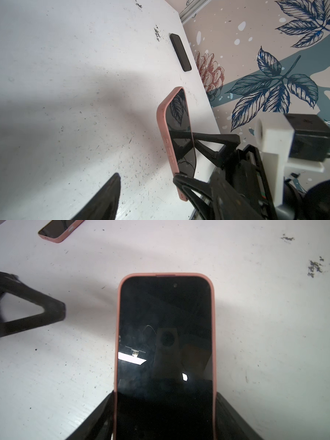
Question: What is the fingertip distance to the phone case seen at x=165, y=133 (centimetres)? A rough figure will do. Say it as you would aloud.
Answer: four centimetres

